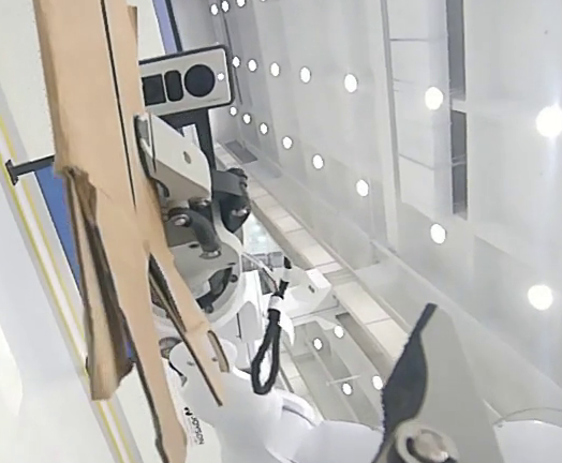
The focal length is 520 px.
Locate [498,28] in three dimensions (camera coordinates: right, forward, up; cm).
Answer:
(169.5, 469.3, 160.8)

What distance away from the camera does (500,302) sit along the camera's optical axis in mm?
5340

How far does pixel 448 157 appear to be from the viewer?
554.6 centimetres

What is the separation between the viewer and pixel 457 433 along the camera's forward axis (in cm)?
9.6

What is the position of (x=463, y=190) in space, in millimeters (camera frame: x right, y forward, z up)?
(1726, 5538, 382)

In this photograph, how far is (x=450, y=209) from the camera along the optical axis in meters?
5.66

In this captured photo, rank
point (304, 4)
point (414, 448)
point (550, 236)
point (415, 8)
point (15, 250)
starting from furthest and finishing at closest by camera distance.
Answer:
point (304, 4) → point (415, 8) → point (550, 236) → point (15, 250) → point (414, 448)

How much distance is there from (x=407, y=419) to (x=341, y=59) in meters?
6.67

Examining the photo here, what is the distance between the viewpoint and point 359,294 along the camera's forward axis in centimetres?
681.8

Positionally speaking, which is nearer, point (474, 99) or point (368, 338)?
point (474, 99)

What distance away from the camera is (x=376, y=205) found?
21.773 feet

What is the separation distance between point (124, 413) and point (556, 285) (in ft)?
12.11

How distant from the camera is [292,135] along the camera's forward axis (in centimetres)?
745.2

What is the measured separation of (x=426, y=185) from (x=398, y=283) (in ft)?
4.13

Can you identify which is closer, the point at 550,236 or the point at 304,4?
the point at 550,236

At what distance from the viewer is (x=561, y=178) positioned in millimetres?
4543

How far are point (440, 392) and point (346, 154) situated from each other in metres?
6.83
